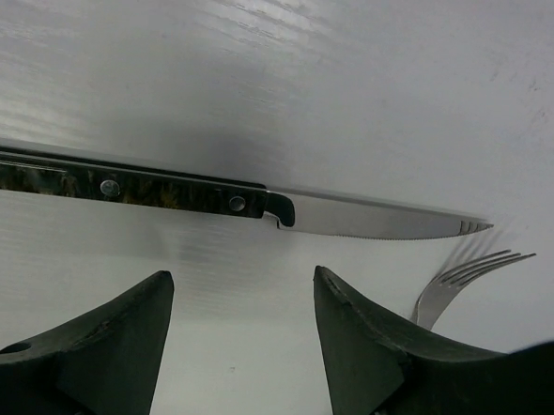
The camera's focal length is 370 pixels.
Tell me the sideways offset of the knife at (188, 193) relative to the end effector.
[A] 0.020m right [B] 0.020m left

B

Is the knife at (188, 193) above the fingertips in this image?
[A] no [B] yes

B

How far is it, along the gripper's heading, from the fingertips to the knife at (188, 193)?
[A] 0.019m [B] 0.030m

A

